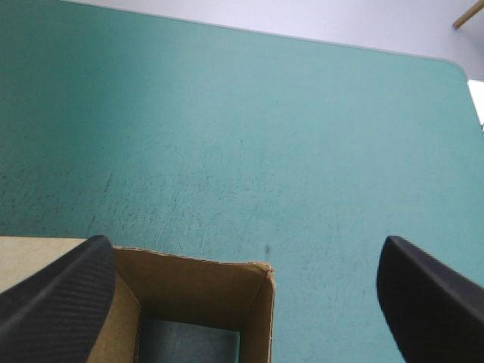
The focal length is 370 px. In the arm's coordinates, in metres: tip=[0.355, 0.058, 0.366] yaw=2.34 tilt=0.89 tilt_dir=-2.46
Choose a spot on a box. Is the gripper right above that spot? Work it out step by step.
Box: pixel (224, 295)
Going straight down, the gripper lands at: (205, 341)
Offset right in the picture ≈ 0.008 m
Offset up in the picture ≈ 0.024 m
Picture right, in the arm's axes = (cos(yaw), sin(yaw)) = (cos(2.34), sin(2.34)) = (-0.696, 0.718)
Picture up, in the arm's axes = (-sin(yaw), cos(yaw)) = (-0.718, -0.696)
Move = offset right · picture right + offset up · picture up = 0.008 · (-0.696, 0.718) + 0.024 · (-0.718, -0.696) = (-0.023, -0.011) m
Target = tip + move = (0.355, 0.058) + (-0.023, -0.011) = (0.332, 0.047) m
Length of the move = √((-0.023)² + (-0.011)²) = 0.025 m
Lined up (within 0.02 m)? 0.025 ≥ 0.02, so no
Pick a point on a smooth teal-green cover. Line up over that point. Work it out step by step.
Smooth teal-green cover: pixel (174, 136)
Going straight down, the gripper lands at: (205, 341)
Offset right in the picture ≈ -0.056 m
Offset up in the picture ≈ 0.234 m
Picture right, in the arm's axes = (cos(yaw), sin(yaw)) = (cos(2.34), sin(2.34)) = (-0.696, 0.718)
Picture up, in the arm's axes = (-sin(yaw), cos(yaw)) = (-0.718, -0.696)
Move = offset right · picture right + offset up · picture up = -0.056 · (-0.696, 0.718) + 0.234 · (-0.718, -0.696) = (-0.129, -0.203) m
Target = tip + move = (0.355, 0.058) + (-0.129, -0.203) = (0.226, -0.145) m
Length of the move = √((-0.129)² + (-0.203)²) = 0.241 m
Lined up before moving (within 0.02 m)? 0.241 ≥ 0.02, so no
